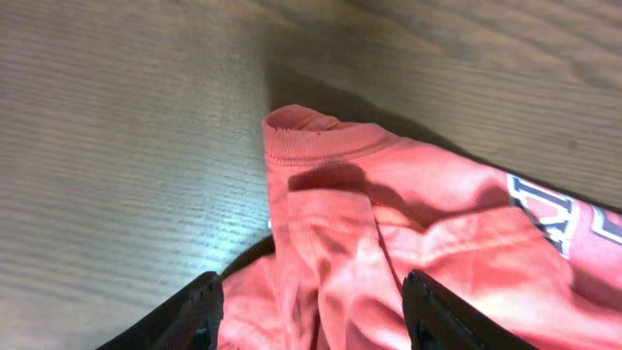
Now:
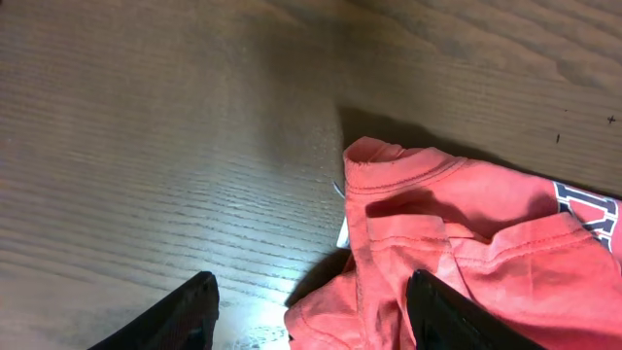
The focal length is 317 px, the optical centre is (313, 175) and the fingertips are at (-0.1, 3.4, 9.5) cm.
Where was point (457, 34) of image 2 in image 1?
[464, 35]
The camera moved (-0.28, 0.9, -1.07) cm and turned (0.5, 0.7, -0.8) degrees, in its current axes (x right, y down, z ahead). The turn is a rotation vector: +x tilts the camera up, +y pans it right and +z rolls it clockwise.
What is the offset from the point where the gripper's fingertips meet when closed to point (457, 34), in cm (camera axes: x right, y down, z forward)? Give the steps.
Same point in image 1: (464, 35)
Lens distortion: small
Corrected for the turn = (464, 35) rotated by (-0.5, -0.7, 0.8) degrees = (461, 41)
Disparity in y = 41 - 34 = 7 px, too small to triangulate
Depth ≈ 19.4 cm
Right of the camera = (x - centre x) * depth / focal length = (457 - 313) * 19.4 / 317 = 8.8 cm
Down from the camera = (y - centre y) * depth / focal length = (34 - 175) * 19.4 / 317 = -8.6 cm
Offset = (right, down, depth) - fingertips = (8.8, -8.6, 19.4) - (-0.1, 3.4, 9.5) = (8.9, -12.0, 9.9) cm
Is that point where the fingertips would close? no
